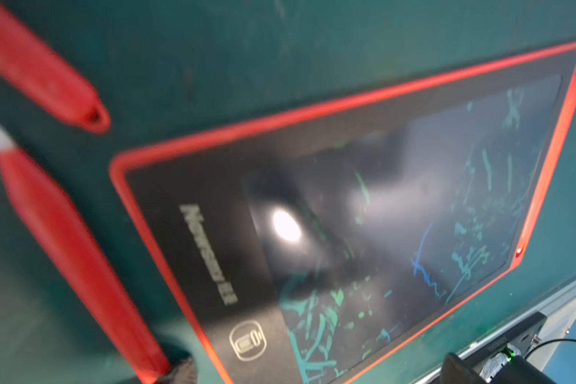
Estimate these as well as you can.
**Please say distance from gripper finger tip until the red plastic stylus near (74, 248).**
Roughly 8.3 cm.

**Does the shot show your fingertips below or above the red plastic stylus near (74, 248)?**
Below.

